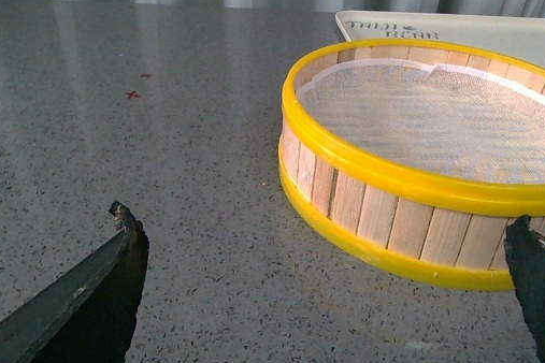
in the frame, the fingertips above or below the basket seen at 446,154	below
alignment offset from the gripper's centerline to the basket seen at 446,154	10.4cm right, then 8.3cm down
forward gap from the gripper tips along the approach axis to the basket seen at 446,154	17.7cm
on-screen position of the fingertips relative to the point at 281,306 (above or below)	above
